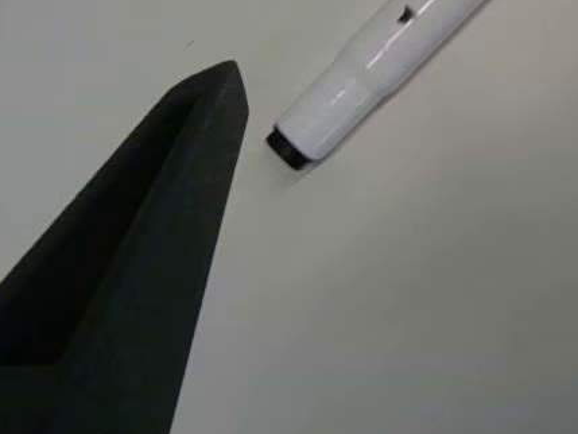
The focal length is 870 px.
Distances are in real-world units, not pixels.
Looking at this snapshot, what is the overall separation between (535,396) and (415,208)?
57mm

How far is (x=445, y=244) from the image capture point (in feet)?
0.72

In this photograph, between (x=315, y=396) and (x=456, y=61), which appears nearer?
(x=456, y=61)

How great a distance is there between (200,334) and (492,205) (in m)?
0.08

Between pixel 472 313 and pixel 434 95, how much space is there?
5.6 cm

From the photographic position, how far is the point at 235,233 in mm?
237

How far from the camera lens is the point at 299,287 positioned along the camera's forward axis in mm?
233

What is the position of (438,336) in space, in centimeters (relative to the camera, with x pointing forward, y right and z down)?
(22.3, 3.8, 3.1)

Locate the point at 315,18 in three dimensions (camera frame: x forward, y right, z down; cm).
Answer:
(22.2, 0.7, -5.0)

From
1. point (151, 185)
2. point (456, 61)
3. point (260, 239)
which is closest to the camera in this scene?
point (151, 185)

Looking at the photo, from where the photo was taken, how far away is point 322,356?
234 millimetres

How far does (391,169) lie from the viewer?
0.725ft

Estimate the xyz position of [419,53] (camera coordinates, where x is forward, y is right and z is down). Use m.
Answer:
(0.205, 0.031, -0.039)

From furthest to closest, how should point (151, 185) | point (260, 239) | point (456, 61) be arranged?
1. point (260, 239)
2. point (456, 61)
3. point (151, 185)

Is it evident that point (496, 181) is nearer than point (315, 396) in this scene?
Yes

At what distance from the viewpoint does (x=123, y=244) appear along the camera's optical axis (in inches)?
3.60

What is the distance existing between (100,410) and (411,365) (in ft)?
0.50

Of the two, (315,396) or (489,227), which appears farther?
(315,396)

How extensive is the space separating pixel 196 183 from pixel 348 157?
0.12 meters

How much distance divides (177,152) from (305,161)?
116 millimetres

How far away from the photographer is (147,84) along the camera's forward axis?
239 mm

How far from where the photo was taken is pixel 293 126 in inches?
8.54

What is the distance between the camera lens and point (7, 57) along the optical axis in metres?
0.25
